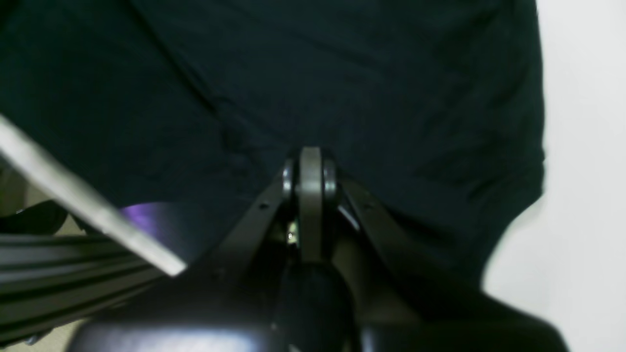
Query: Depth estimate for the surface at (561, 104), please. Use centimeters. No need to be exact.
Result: 22 centimeters
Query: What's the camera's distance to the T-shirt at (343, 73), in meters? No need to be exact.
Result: 0.24 meters
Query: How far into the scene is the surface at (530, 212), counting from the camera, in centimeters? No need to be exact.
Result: 21 centimeters
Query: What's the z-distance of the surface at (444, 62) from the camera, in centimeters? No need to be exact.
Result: 24 centimeters
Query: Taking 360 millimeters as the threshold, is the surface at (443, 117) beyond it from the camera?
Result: No
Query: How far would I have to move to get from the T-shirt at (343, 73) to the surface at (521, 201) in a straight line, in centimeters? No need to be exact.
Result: 18 centimeters
